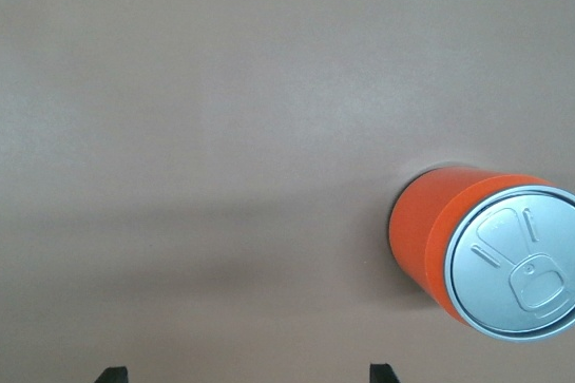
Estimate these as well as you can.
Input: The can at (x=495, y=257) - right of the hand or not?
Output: yes
